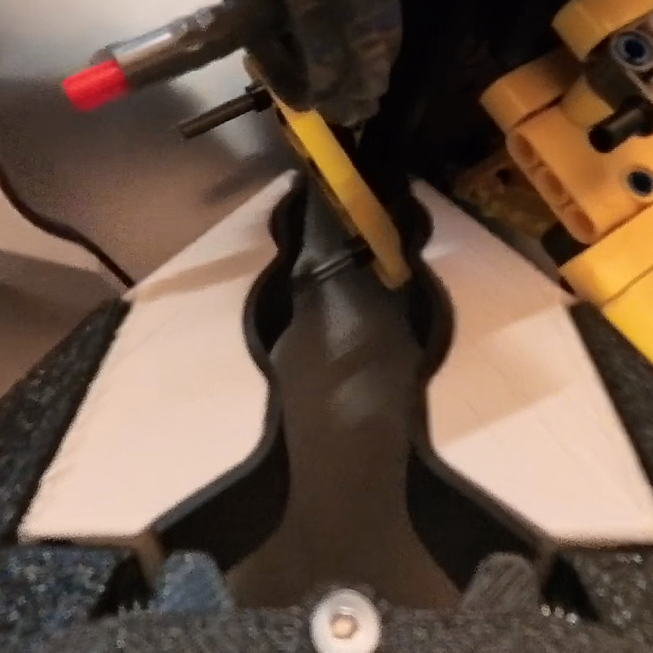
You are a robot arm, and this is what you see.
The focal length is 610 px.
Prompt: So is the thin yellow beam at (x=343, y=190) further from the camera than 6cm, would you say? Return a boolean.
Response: True

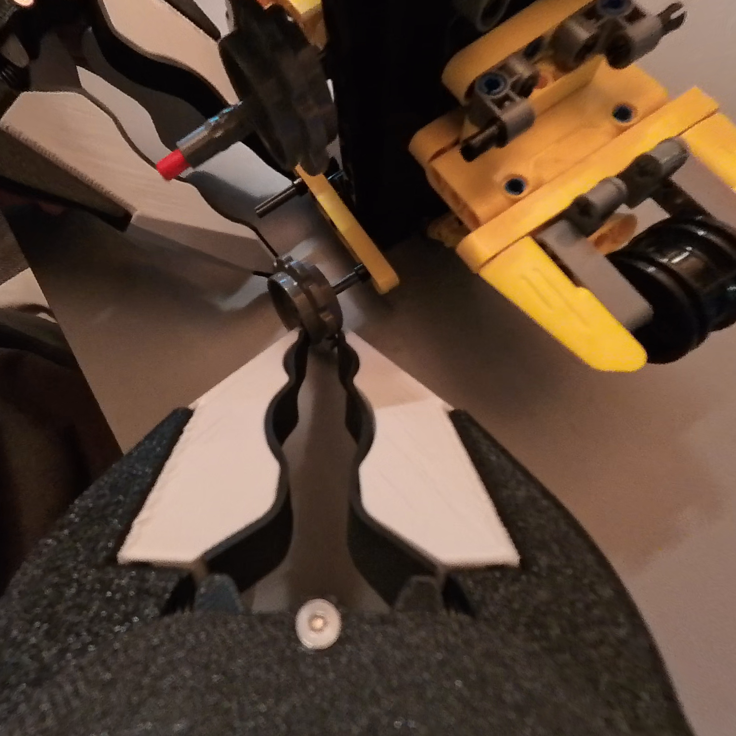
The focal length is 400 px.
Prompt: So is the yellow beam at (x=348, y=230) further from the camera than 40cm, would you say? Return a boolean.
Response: False

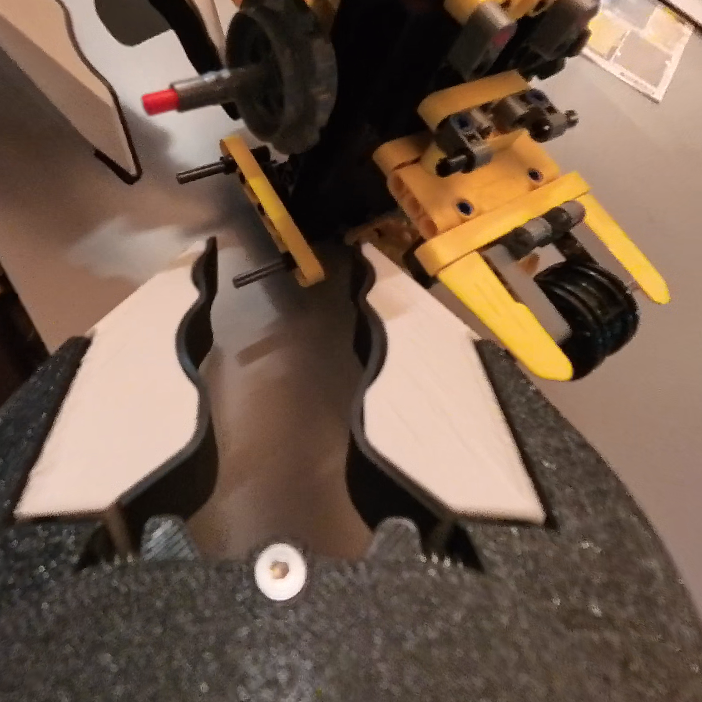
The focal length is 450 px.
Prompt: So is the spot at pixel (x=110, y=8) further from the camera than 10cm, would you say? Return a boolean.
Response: True

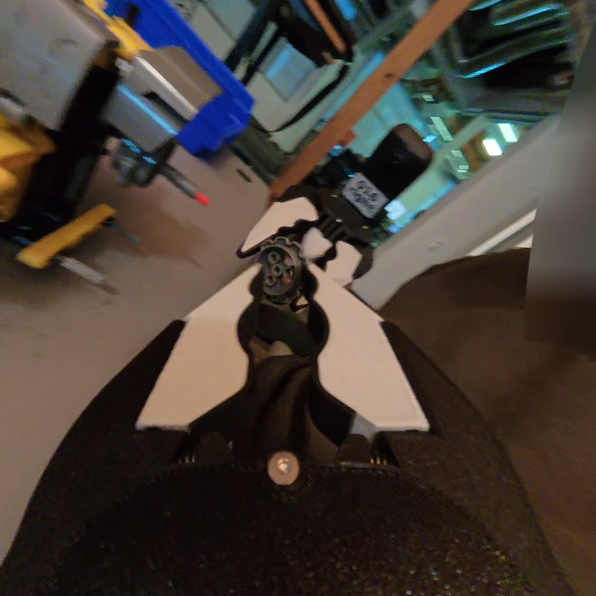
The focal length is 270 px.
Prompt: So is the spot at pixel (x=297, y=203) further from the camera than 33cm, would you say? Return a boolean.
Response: False

